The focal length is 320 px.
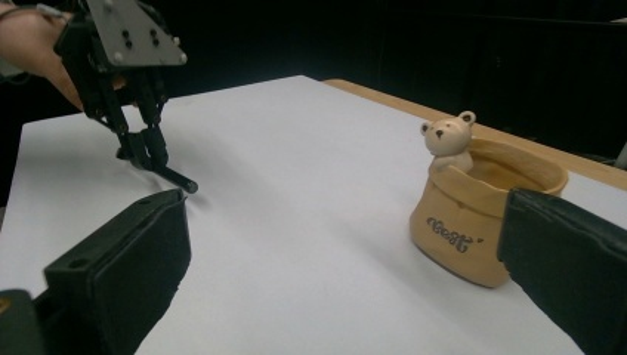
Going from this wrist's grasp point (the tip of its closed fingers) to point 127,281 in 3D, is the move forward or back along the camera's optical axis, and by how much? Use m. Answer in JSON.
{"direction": "back", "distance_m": 0.051}

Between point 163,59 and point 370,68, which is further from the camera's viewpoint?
point 370,68

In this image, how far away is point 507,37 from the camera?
4.564ft

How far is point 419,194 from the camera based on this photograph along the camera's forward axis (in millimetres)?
316

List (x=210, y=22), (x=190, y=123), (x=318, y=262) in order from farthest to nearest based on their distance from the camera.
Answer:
(x=210, y=22) → (x=190, y=123) → (x=318, y=262)

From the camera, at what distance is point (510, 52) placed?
148.8cm

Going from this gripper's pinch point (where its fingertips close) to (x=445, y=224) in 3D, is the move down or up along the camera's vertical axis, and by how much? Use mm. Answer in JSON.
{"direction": "down", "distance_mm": 24}

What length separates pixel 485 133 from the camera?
0.47m

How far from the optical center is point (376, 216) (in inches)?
11.30

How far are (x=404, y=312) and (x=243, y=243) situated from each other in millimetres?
131

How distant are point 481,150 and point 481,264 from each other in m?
0.08

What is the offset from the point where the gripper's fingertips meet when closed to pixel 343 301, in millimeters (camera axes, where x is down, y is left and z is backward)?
(74, -11, -98)

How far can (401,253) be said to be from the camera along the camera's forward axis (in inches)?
9.74

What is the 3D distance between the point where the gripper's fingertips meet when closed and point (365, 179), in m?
0.23

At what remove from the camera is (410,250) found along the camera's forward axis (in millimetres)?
249

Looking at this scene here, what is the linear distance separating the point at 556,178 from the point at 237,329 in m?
0.22

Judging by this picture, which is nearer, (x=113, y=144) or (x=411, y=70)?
(x=113, y=144)

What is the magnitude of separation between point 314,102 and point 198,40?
2.006ft

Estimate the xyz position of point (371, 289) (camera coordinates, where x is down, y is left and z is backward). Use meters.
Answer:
(0.076, -0.040, -0.219)

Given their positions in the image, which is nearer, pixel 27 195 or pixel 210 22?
pixel 27 195

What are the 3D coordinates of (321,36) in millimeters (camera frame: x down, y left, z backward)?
(-568, -35, -1291)

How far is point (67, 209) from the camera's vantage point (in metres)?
0.30

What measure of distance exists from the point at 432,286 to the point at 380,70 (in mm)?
1517

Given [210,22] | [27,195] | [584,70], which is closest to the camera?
[27,195]

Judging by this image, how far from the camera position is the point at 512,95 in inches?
69.00

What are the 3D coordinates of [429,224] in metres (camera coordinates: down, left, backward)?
(0.033, -0.082, -0.226)

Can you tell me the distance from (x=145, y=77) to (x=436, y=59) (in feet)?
4.58
